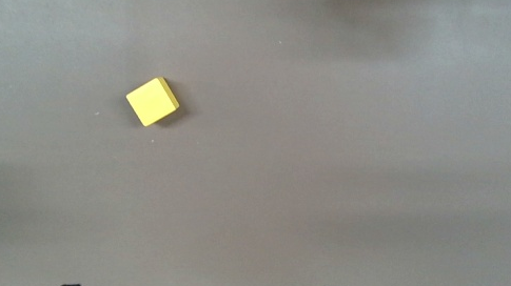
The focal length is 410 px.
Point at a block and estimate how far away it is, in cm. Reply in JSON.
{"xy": [153, 101], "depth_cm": 54.3}
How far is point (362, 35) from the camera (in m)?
0.573
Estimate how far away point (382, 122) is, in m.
0.596
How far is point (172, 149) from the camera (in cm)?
60.5
